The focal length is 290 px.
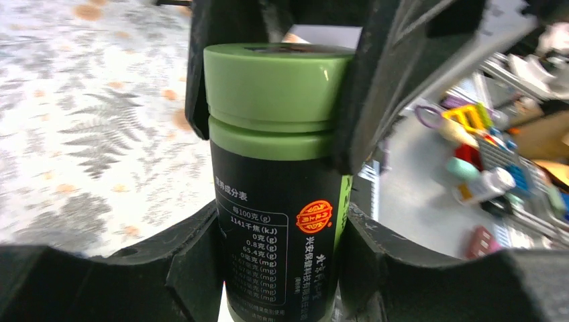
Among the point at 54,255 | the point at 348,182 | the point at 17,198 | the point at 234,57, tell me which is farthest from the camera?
the point at 17,198

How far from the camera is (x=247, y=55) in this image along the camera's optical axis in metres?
0.07

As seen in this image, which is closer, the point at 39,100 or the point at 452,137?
the point at 39,100

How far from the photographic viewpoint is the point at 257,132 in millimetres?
78

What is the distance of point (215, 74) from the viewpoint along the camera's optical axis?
77 millimetres

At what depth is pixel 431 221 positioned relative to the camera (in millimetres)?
591

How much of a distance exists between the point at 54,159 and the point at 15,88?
4.81 inches

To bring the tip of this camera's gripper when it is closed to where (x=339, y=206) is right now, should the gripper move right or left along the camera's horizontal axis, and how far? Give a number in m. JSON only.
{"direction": "right", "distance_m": 0.020}

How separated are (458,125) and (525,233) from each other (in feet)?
1.02

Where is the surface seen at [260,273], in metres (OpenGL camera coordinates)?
(-0.009, -0.037, -0.099)

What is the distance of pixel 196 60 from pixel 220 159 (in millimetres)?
36

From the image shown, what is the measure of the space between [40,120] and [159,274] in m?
0.45

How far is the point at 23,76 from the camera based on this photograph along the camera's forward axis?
40.3cm

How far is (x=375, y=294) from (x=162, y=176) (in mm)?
394

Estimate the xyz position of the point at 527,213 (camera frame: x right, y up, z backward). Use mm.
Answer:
(596, -122, -703)

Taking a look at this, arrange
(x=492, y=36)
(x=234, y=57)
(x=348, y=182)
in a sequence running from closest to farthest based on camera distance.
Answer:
(x=234, y=57) → (x=348, y=182) → (x=492, y=36)

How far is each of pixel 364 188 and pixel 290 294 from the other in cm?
47.8

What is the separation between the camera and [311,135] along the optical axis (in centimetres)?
7.7

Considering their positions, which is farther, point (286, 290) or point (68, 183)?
point (68, 183)

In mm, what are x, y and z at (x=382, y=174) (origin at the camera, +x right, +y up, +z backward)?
(203, -21, -603)

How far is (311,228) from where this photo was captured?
9.1cm

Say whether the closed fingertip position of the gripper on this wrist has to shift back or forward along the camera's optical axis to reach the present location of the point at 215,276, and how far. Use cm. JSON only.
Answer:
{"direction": "back", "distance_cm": 3.8}

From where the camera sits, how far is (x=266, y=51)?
0.08 m

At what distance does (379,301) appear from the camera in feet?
0.24

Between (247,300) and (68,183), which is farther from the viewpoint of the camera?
(68,183)

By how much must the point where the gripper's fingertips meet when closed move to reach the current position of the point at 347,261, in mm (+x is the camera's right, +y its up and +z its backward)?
(26, -19, 38)

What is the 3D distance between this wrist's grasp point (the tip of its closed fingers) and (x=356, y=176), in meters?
0.44
